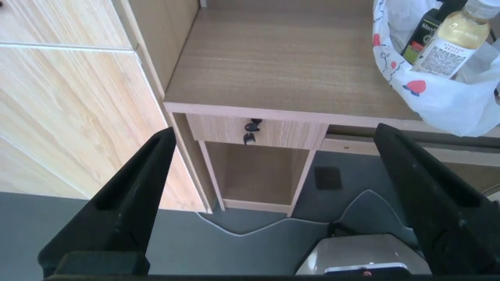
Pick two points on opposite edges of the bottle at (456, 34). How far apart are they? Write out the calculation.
Real size ≈ 6.0 cm
Opposite edges: (442, 24), (476, 49)
Size in pixels = √((476 − 442)² + (49 − 24)²) = 42 px
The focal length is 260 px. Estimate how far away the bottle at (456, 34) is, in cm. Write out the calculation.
Distance from the camera = focal length × real size ÷ size in pixels = 260 × 6.0 ÷ 42 = 37.1 cm
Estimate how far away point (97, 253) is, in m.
0.069
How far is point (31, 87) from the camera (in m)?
0.484
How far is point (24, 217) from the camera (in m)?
1.112
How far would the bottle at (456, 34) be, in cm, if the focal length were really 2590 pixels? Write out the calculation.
Distance from the camera = focal length × real size ÷ size in pixels = 2590 × 6.0 ÷ 42 = 370.0 cm
